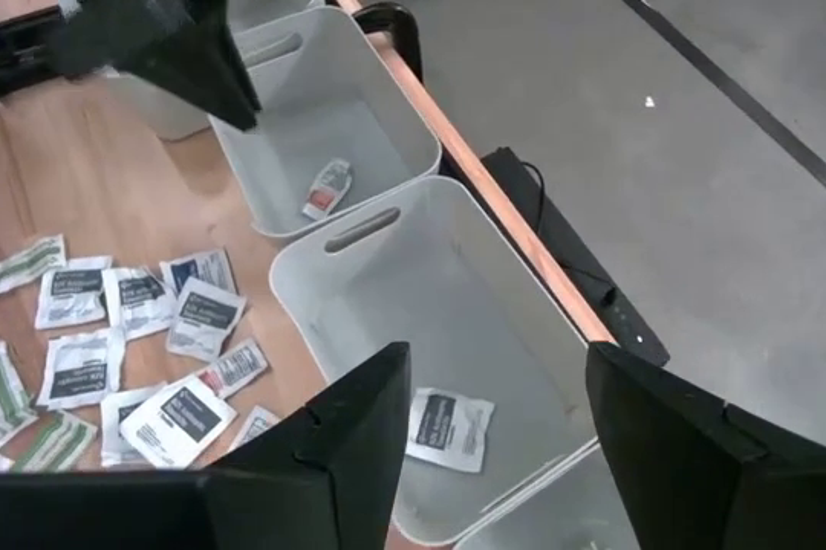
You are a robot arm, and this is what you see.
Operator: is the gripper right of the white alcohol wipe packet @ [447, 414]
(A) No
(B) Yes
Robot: (B)
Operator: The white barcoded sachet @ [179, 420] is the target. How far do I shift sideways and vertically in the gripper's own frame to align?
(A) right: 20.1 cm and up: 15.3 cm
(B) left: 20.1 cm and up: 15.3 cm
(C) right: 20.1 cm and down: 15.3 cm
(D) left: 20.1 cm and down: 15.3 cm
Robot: (D)
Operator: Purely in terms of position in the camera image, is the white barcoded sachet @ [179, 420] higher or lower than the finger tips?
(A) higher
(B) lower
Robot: (B)
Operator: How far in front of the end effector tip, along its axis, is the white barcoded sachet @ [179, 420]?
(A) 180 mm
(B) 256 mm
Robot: (A)
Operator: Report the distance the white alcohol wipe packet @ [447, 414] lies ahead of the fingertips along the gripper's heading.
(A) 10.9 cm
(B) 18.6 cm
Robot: (B)
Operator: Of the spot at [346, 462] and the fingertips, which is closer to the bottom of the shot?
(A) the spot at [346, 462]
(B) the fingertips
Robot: (A)
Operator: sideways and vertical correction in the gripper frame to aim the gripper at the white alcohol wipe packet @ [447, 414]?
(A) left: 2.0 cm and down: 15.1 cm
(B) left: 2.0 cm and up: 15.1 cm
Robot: (A)
